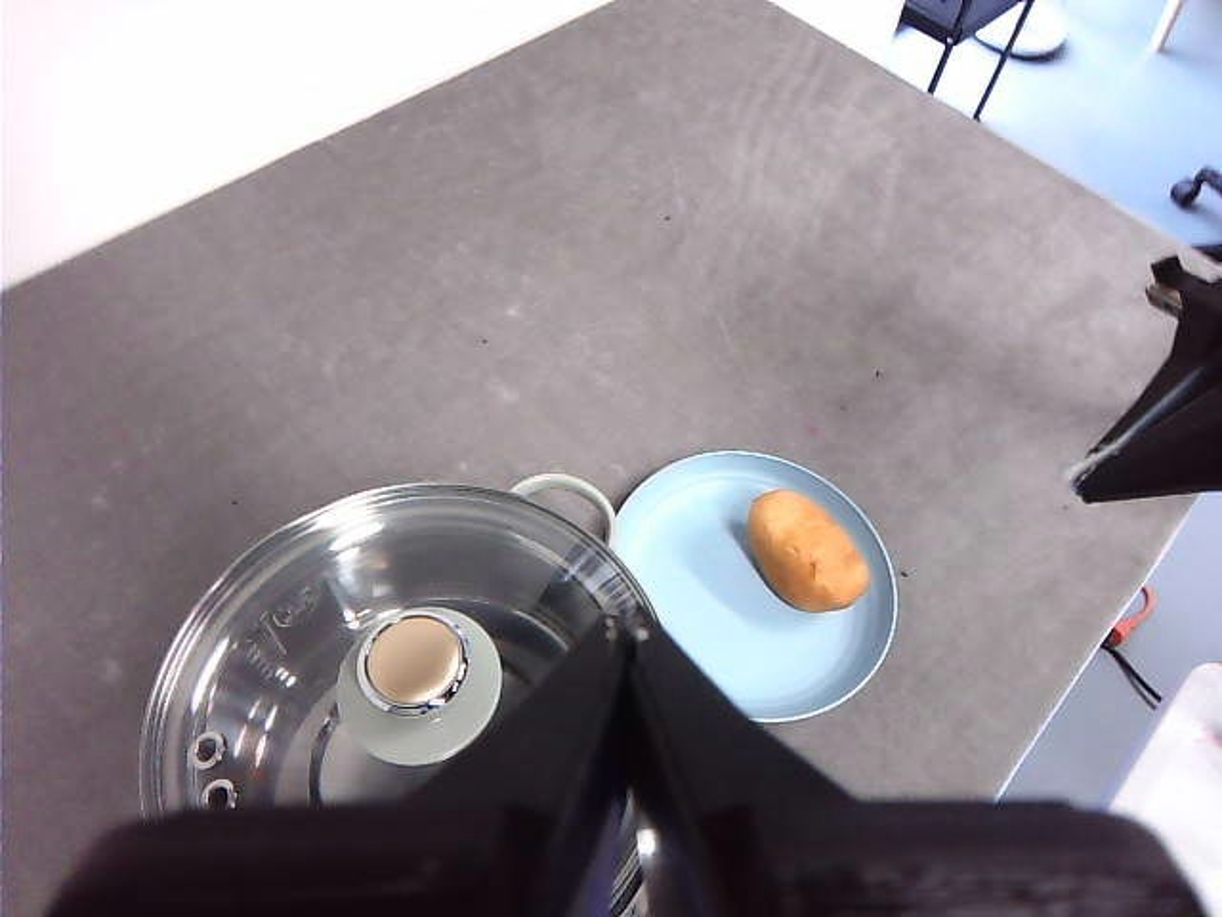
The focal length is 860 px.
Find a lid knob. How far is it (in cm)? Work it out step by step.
Pixel: (417, 669)
Opposite edges: (382, 759), (455, 613)
Size in pixels = √((455 − 382)² + (759 − 613)²) = 163 px
Physical size ≈ 6.8 cm
Distance = focal length × physical size / size in pixels = 860 × 6.8 / 163 = 35.9 cm
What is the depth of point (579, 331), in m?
0.731
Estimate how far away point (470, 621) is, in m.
0.409
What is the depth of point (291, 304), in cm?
71.8
